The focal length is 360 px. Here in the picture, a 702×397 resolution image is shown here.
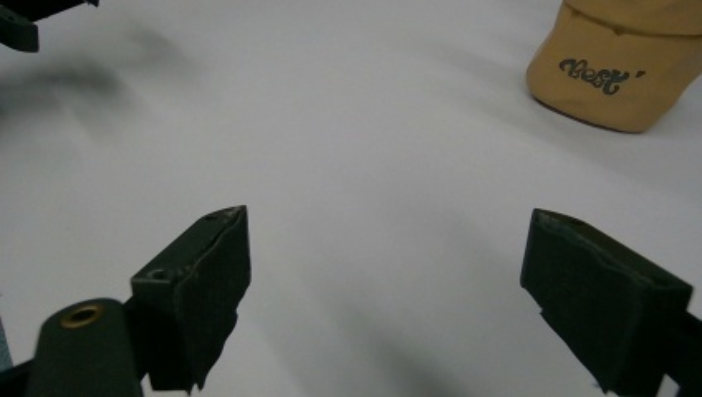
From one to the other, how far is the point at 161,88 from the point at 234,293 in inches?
11.55

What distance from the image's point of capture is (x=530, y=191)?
7.29 inches

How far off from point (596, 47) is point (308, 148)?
166 millimetres

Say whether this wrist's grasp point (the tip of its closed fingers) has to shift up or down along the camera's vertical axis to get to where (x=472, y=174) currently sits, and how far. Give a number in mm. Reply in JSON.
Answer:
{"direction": "up", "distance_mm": 20}

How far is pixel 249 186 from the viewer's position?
222 millimetres

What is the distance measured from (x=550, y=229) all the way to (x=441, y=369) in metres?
0.082

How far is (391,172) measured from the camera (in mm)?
209

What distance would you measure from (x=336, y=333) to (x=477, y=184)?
106 mm

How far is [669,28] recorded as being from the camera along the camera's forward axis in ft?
0.516

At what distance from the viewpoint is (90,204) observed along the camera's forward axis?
23.7cm

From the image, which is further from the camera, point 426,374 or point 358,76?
point 358,76

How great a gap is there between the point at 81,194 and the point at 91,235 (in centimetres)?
4.5

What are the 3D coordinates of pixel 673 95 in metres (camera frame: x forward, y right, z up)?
(0.179, 0.161, 0.052)

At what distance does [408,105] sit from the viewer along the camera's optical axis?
0.803ft

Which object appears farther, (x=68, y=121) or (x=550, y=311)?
(x=68, y=121)

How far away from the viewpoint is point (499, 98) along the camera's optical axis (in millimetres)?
234

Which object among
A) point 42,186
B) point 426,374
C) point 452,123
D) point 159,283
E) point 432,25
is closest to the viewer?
point 159,283

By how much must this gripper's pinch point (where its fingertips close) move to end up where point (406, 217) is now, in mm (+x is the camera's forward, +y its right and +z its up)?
(75, 20, -3)

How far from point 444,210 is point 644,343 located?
124mm

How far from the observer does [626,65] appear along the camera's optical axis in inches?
6.89

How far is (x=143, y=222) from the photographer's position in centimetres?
21.9

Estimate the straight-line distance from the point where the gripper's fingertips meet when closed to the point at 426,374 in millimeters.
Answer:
72

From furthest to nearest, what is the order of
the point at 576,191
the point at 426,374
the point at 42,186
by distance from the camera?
1. the point at 42,186
2. the point at 576,191
3. the point at 426,374

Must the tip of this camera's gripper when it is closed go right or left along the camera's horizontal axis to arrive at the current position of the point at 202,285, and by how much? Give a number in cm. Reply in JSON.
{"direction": "left", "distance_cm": 3.8}

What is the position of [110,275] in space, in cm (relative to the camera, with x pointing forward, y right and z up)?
(19.8, -13.3, -4.3)

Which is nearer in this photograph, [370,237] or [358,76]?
[370,237]

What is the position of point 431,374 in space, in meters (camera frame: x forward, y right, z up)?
(0.140, 0.032, -0.069)
